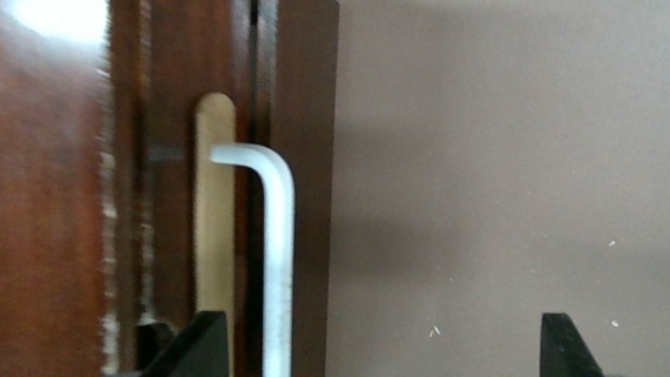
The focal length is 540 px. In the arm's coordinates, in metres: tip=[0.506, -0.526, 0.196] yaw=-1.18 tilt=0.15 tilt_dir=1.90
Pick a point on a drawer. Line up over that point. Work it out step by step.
Drawer: at (200, 216)
Where the gripper would land: (447, 206)
Offset right in the picture ≈ -0.085 m
Offset up in the picture ≈ 0.028 m
Picture right, in the arm's axes = (cos(yaw), sin(yaw)) = (cos(-1.18), sin(-1.18)) = (0.381, -0.925)
Picture up, in the arm's axes = (-sin(yaw), cos(yaw)) = (0.925, 0.381)
Move = offset right * picture right + offset up * picture up = -0.085 * (0.381, -0.925) + 0.028 * (0.925, 0.381) = (-0.006, 0.089) m
Target = tip + move = (0.506, -0.526) + (-0.006, 0.089) = (0.500, -0.437) m
Distance to move = sqrt((-0.006)^2 + 0.089^2) = 0.089 m
Lined up already (within 0.02 m)? 0.089 >= 0.02, so no
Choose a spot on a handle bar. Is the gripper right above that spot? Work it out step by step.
Handle bar: at (273, 299)
Where the gripper would land: (447, 206)
Offset right in the picture ≈ -0.058 m
Offset up in the picture ≈ -0.007 m
Picture right, in the arm's axes = (cos(yaw), sin(yaw)) = (cos(-1.18), sin(-1.18)) = (0.381, -0.925)
Picture up, in the arm's axes = (-sin(yaw), cos(yaw)) = (0.925, 0.381)
Move = offset right * picture right + offset up * picture up = -0.058 * (0.381, -0.925) + (-0.007) * (0.925, 0.381) = (-0.029, 0.051) m
Target = tip + move = (0.506, -0.526) + (-0.029, 0.051) = (0.477, -0.475) m
Distance to move = sqrt((-0.029)^2 + 0.051^2) = 0.059 m
Lined up (within 0.02 m)? 0.059 >= 0.02, so no
